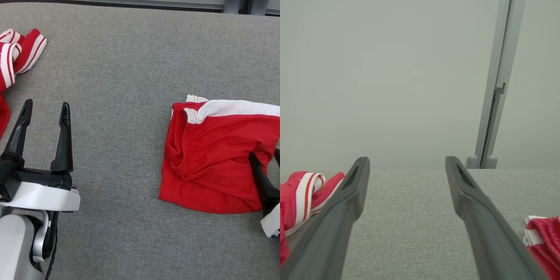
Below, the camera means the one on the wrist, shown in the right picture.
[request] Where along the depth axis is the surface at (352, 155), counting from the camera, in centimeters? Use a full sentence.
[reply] The surface at (352, 155) sits 73.2 centimeters from the camera.
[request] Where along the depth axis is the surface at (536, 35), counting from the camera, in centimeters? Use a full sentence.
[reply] The surface at (536, 35) sits 58.5 centimeters from the camera.
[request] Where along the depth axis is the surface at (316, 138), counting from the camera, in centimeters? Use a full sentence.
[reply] The surface at (316, 138) sits 70.0 centimeters from the camera.
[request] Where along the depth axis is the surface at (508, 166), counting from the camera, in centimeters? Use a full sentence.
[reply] The surface at (508, 166) sits 76.1 centimeters from the camera.
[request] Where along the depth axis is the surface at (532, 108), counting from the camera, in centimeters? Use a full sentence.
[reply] The surface at (532, 108) sits 67.6 centimeters from the camera.
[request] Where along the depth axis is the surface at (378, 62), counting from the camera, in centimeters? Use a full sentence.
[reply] The surface at (378, 62) sits 60.6 centimeters from the camera.
